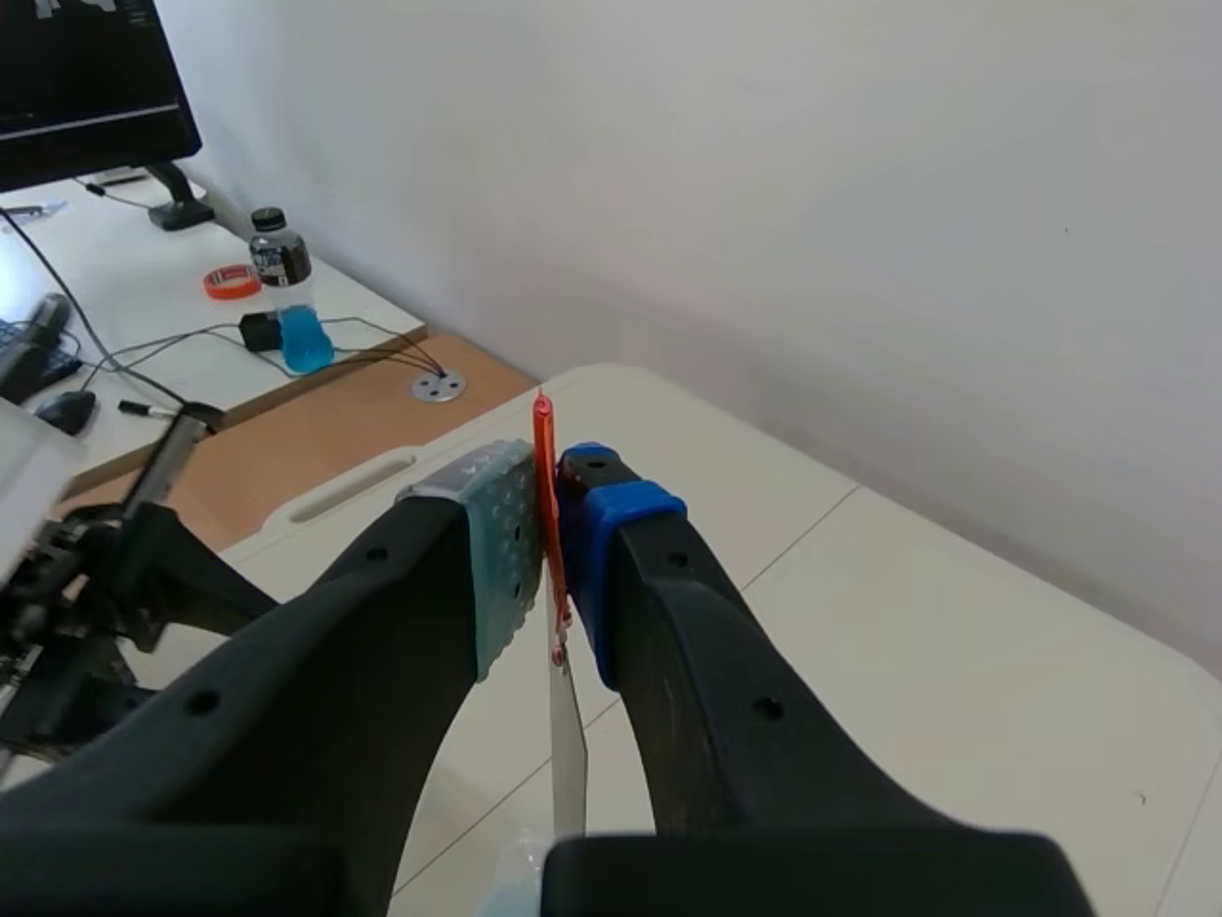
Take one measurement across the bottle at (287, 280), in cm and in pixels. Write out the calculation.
True span ≈ 22.5 cm
Endpoints: (265, 209), (316, 369)
Apparent span = √((316 - 265)² + (369 - 209)²) = 168 px
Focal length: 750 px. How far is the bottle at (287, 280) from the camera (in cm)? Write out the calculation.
Distance = focal length · true span / apparent span = 750 · 22.5 / 168 = 100.4 cm
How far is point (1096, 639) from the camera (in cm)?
45.3
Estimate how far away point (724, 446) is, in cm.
59.8
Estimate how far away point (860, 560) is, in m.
0.50
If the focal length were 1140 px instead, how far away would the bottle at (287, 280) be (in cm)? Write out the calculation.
Distance = focal length · true span / apparent span = 1140 · 22.5 / 168 = 152.7 cm
